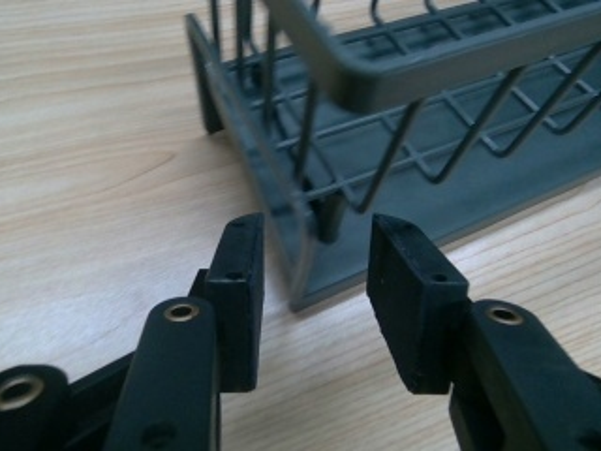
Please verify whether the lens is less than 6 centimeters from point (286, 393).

No.

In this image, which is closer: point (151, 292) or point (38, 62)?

Closer: point (151, 292)

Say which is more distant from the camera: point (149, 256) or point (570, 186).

Point (570, 186) sits farther back.

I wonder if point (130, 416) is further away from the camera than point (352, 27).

No.

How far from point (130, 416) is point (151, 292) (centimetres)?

The distance is about 10.6 centimeters.

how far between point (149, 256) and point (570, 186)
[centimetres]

The distance is about 18.9 centimeters.

